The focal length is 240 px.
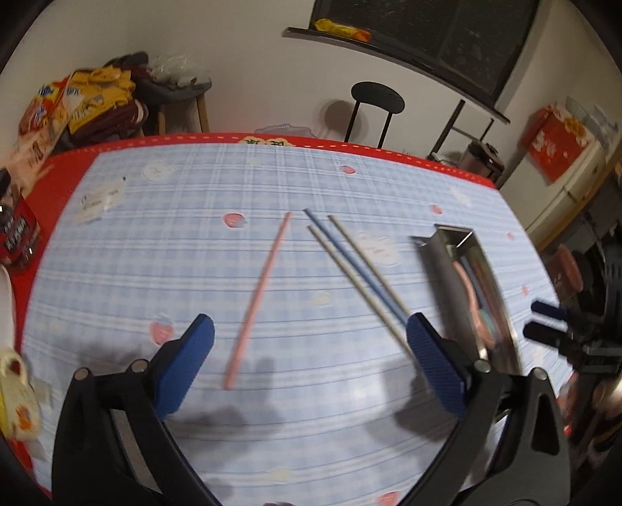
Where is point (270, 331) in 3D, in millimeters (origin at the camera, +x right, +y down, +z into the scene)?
(-40, 79, 223)

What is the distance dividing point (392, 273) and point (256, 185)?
22.4 cm

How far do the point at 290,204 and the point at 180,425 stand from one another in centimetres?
29.7

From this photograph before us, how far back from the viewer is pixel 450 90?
3.196ft

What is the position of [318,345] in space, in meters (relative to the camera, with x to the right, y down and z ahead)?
(0.008, 0.095, 0.226)

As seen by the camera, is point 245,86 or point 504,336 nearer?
point 504,336

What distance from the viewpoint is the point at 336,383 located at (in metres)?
0.20

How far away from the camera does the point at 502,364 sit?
22.0cm

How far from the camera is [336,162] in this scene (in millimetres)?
415

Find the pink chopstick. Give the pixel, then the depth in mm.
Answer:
(259, 293), 244 mm

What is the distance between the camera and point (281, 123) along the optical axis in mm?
1095

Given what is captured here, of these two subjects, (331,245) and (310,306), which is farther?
(331,245)

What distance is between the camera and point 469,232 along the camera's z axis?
1.087ft

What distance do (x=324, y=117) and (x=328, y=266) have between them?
1082 millimetres

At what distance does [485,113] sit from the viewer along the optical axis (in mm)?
1081

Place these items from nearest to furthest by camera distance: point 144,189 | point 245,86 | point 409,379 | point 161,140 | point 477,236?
1. point 409,379
2. point 144,189
3. point 161,140
4. point 477,236
5. point 245,86

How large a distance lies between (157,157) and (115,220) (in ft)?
0.48

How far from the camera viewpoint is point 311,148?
1.402 feet
